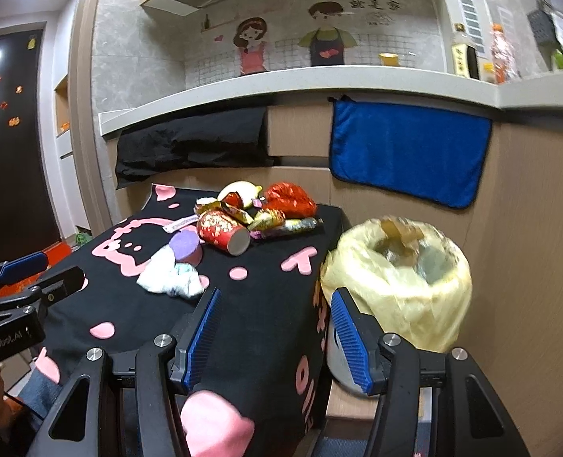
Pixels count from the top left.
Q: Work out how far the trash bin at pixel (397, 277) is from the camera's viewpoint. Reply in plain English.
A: From where the picture was taken, the trash bin at pixel (397, 277) is about 298 mm away.
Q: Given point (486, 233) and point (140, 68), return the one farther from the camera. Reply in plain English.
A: Out of point (486, 233) and point (140, 68), the one further from the camera is point (140, 68).
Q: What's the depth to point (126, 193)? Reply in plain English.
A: From the viewpoint of this photo, point (126, 193) is 890 mm away.
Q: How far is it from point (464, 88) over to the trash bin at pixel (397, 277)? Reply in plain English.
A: Measured point to point, point (464, 88) and the trash bin at pixel (397, 277) are 422 mm apart.
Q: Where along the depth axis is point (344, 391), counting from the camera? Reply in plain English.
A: Point (344, 391) lies at roughly 415 mm from the camera.
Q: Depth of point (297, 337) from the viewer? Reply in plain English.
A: The camera sees point (297, 337) at a depth of 280 mm.
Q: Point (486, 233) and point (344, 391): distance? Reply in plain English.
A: The actual distance between point (486, 233) and point (344, 391) is close to 488 mm.
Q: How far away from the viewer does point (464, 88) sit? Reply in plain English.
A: The distance between the camera and point (464, 88) comes out to 337 mm.
